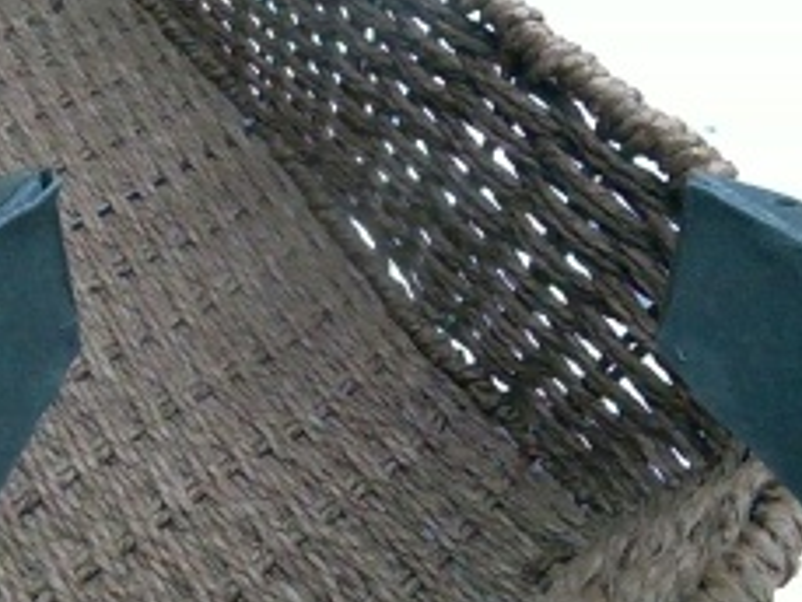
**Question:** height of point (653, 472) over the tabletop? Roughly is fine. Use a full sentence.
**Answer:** Measured up from the tabletop, point (653, 472) is at 39 mm.

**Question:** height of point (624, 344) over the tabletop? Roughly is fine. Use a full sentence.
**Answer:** Measured up from the tabletop, point (624, 344) is at 65 mm.

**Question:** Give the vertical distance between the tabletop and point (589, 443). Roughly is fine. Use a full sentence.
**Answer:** Relative to the tabletop, the height of point (589, 443) is 28 mm.

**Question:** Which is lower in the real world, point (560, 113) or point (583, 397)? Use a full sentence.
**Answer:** The one that's lower is point (583, 397).

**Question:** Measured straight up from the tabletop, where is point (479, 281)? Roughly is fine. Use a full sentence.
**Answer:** Measured up from the tabletop, point (479, 281) is at 41 mm.

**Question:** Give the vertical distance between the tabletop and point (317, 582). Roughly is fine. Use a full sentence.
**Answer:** Relative to the tabletop, the height of point (317, 582) is 0 mm.

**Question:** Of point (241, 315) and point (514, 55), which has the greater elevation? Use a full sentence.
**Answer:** Of point (241, 315) and point (514, 55), point (514, 55) is higher.

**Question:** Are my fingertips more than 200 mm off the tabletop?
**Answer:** nope

